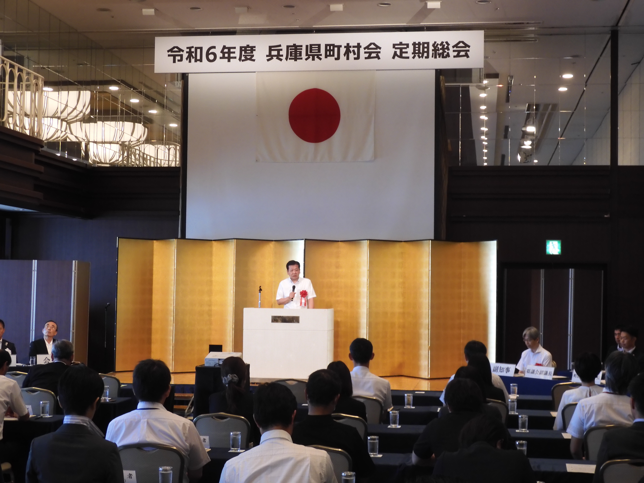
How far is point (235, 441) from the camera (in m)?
6.476
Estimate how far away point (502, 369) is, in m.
13.009
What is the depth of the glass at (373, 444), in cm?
647.7
